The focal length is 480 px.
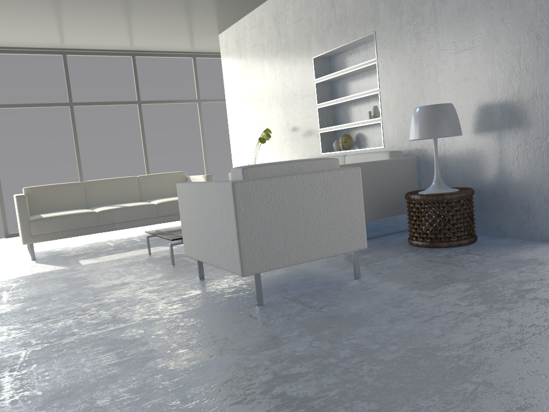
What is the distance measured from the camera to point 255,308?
220 centimetres

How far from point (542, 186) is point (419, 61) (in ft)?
4.39

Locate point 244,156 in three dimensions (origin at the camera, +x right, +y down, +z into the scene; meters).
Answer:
(-0.41, -0.67, 6.50)

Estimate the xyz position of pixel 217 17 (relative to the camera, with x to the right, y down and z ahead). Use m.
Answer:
(-0.70, -2.34, 5.90)

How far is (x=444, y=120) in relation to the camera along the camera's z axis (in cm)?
305

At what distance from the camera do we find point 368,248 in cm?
330

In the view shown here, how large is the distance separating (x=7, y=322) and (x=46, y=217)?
2114 millimetres

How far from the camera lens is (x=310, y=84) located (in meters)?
4.95

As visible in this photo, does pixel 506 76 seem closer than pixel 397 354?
No

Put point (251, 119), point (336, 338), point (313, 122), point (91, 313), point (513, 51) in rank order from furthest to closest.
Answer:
point (251, 119) > point (313, 122) > point (513, 51) > point (91, 313) > point (336, 338)

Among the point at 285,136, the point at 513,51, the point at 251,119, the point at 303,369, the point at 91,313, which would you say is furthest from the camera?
the point at 251,119

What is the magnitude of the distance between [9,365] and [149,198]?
3.64m

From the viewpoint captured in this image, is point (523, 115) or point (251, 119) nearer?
point (523, 115)

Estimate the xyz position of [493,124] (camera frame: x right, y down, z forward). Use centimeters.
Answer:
(147, -55, 320)

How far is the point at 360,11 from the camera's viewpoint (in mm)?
4162

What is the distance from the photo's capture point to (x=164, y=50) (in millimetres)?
7250

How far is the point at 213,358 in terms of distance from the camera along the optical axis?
1.68m

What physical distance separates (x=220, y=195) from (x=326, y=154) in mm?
2772

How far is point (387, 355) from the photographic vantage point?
5.11 ft

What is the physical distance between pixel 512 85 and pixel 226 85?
14.3 feet

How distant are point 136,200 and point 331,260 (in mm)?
2972

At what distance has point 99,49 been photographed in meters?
6.79

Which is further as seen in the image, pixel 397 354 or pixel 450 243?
pixel 450 243
